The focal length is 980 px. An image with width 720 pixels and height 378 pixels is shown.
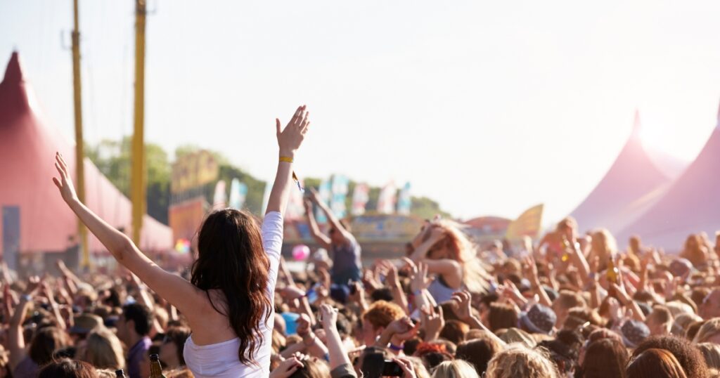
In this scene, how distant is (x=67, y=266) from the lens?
37.1 metres

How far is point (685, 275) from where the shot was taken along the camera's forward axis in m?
9.78

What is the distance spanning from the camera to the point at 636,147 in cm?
2980

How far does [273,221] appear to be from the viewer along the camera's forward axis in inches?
124

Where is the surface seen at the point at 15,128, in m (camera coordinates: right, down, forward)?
(-14.86, -2.62, 42.34)

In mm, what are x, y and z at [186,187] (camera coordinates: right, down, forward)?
(-10634, -65, 60312)

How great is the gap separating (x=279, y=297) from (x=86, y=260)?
2792 cm

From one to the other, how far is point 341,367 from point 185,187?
190 ft

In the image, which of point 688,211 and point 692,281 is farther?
point 688,211

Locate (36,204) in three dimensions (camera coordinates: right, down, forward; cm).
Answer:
(-1336, 62, 4056)

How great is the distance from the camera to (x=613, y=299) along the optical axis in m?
5.91

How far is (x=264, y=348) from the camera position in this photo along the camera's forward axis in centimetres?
292

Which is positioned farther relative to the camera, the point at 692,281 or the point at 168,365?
the point at 692,281

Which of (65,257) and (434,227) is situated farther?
(65,257)

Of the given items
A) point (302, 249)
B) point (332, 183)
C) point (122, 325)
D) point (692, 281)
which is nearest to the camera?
point (122, 325)

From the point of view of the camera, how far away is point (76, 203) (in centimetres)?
279

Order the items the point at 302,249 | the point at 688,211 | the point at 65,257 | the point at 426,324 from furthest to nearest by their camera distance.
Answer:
the point at 65,257 > the point at 302,249 > the point at 688,211 > the point at 426,324

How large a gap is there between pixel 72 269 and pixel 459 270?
3129 cm

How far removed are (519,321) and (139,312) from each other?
91.7 inches

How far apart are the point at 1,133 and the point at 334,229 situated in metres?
36.2

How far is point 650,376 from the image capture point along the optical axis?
336 centimetres

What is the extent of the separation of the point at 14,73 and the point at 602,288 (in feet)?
132

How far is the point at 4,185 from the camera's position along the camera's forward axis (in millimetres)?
40750
